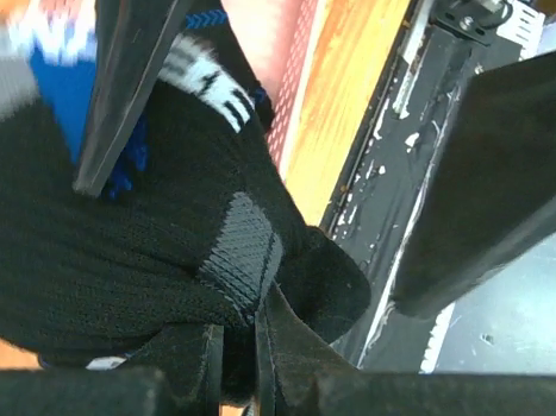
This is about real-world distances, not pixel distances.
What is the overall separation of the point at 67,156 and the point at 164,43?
3.4 centimetres

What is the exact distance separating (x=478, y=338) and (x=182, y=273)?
441 mm

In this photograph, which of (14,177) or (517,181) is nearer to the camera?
(14,177)

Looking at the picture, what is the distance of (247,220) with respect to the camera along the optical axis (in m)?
0.11

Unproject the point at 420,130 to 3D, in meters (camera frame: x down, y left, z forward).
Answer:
(-0.075, -0.137, 0.507)

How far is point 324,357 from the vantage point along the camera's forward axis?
0.08 m

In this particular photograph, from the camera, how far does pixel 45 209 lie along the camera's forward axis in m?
0.10

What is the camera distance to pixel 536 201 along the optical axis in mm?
119

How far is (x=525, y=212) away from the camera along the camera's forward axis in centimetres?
12.0

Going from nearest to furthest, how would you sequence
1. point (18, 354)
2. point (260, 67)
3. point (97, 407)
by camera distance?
point (97, 407), point (18, 354), point (260, 67)

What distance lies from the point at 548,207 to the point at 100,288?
0.10 metres

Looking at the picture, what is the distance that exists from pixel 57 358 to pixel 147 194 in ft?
0.13

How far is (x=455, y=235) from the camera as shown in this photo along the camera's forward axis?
0.14m

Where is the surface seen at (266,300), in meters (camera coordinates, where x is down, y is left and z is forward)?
(0.020, 0.003, 0.112)

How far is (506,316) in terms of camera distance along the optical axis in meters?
0.49

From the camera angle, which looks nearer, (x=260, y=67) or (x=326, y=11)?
(x=260, y=67)

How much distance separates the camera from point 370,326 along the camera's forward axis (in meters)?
0.46

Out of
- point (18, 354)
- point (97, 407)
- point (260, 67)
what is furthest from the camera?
point (260, 67)

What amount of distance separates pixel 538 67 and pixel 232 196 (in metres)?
0.09

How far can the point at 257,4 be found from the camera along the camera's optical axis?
48.6cm

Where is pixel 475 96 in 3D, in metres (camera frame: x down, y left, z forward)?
(-0.033, -0.058, 0.154)

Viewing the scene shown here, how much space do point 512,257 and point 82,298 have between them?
0.10 metres

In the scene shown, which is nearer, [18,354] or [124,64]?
[124,64]
